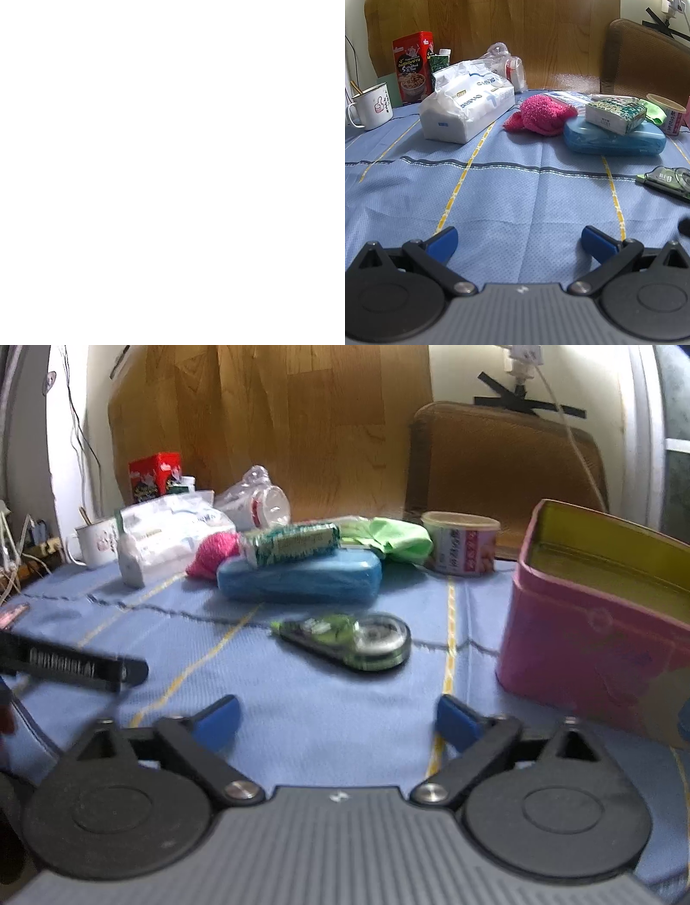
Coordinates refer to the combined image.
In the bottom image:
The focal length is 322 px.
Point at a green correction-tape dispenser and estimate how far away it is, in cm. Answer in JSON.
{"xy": [349, 640], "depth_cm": 18.8}
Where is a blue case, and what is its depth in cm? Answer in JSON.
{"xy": [300, 578], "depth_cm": 24.9}
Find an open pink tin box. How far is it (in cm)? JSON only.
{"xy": [604, 629], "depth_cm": 11.0}
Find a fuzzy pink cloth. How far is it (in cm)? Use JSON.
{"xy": [213, 554], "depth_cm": 30.4}
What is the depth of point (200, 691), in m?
0.175
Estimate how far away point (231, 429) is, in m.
0.542
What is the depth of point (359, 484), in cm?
54.6
